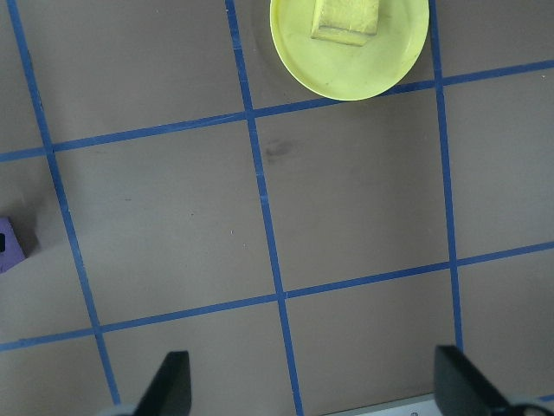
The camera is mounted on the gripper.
Prompt: Is the camera more than 800 mm away from point (x=308, y=52)? Return JSON.
Response: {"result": false}

Prompt: In this image, which is closer: point (x=120, y=121) or point (x=366, y=320)? Return JSON.
Response: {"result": "point (x=120, y=121)"}

Prompt: Next, the distance between point (x=308, y=52) and point (x=120, y=121). Answer in millimetres. Return JSON.
Response: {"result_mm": 239}

Prompt: For the log: distance between point (x=475, y=28) and point (x=332, y=167) in millimetres? Return JSON.
Response: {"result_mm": 242}

Prompt: Guess how far point (x=475, y=28) is from the lens. Answer in millimetres. Return JSON.
Response: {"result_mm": 488}

Prompt: In this image, is point (x=128, y=242) over 300 mm away from the camera? Return JSON.
Response: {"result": true}

